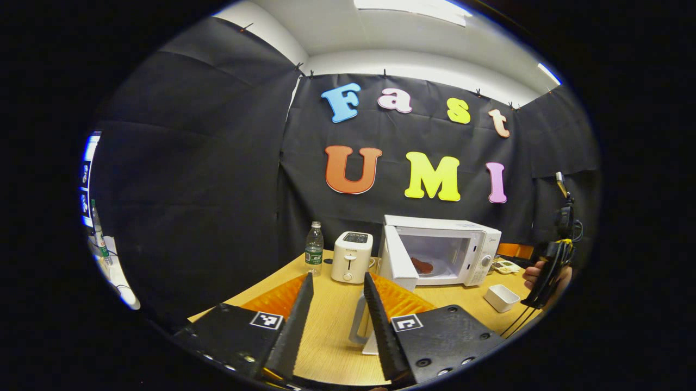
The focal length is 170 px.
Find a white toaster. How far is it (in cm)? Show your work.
Location: (351, 265)
Edge pixels: (333, 255), (370, 259)
Apparent size = sqrt((370 - 333)^2 + (259 - 255)^2) = 37 px
True size ≈ 11.6 cm
Depth = focal length * true size / apparent size = 170 * 11.6 / 37 = 53.3 cm
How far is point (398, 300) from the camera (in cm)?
8.8
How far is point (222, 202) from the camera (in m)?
0.62
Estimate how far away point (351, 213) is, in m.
0.90
